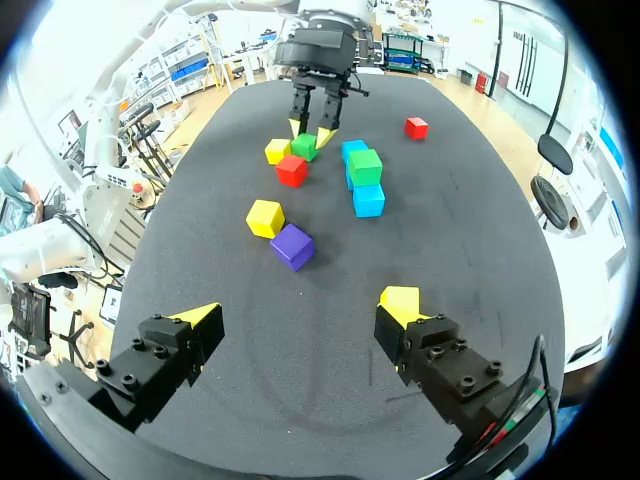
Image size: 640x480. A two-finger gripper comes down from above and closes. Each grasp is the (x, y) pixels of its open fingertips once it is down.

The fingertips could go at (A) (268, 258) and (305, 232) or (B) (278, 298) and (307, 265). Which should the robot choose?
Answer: A

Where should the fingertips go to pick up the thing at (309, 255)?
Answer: [[279, 278], [317, 234]]

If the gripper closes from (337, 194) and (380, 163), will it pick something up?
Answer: Yes

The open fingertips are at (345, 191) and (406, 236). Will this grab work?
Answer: No

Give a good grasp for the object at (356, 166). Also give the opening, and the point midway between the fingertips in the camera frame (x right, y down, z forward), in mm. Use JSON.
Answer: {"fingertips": [[343, 186], [387, 182]], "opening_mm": 53, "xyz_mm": [68, -54, 229]}

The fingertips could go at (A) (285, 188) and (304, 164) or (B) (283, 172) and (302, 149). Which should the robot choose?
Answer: A

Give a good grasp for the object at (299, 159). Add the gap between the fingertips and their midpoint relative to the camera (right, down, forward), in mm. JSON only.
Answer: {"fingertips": [[272, 167], [322, 174]], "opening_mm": 77, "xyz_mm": [-13, -86, 287]}

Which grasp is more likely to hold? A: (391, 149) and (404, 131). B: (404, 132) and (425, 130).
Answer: B

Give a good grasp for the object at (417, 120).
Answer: [[399, 134], [429, 129]]

